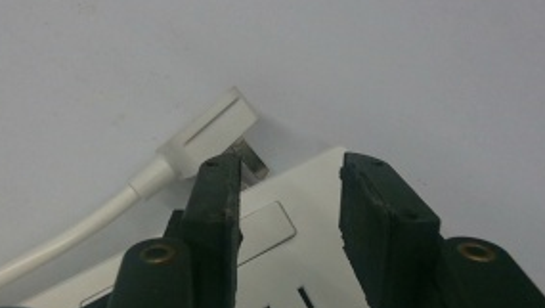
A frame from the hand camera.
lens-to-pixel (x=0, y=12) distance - 204 mm.
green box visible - False.
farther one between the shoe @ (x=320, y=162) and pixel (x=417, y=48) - Not in view.
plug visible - True.
